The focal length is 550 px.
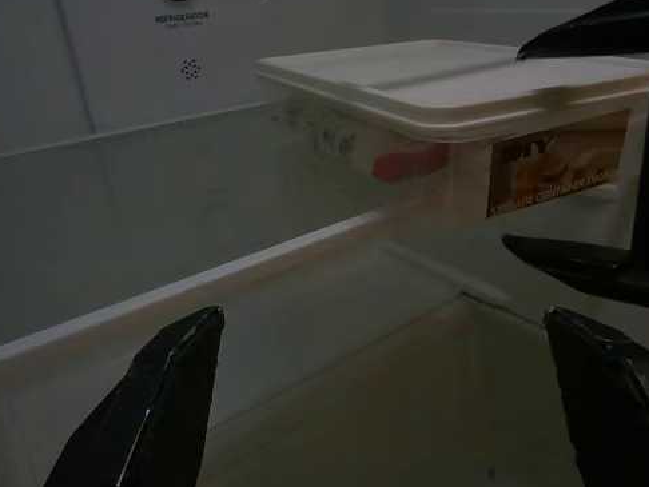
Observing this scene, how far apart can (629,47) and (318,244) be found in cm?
14.6

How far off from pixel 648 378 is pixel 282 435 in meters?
0.421

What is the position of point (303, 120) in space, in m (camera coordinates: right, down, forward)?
(-0.012, -0.072, 0.322)

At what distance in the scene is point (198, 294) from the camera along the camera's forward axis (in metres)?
0.191

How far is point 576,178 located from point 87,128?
34.7 centimetres

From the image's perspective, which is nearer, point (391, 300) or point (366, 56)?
point (366, 56)

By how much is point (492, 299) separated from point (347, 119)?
1.092 ft

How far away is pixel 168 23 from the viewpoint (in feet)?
1.416

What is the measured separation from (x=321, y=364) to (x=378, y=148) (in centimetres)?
28.3

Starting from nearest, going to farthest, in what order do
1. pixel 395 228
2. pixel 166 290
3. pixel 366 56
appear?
pixel 166 290 < pixel 395 228 < pixel 366 56

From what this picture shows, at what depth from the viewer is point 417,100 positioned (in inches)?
8.80

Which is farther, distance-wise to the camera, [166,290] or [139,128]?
[139,128]

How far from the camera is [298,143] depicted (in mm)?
339

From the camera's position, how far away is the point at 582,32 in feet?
0.716

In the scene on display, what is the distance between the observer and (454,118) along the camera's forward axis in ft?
0.688

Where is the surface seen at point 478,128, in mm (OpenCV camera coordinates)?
(61, -45, 212)

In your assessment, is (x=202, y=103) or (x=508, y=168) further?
(x=202, y=103)

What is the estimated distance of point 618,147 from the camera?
25.6cm

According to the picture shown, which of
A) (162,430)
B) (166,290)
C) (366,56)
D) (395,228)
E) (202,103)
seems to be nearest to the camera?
(162,430)

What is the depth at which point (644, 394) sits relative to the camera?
0.073 meters

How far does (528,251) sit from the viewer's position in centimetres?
22.0

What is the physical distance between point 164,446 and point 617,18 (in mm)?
219

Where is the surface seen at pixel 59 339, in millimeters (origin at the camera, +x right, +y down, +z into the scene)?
(-80, 29, 167)
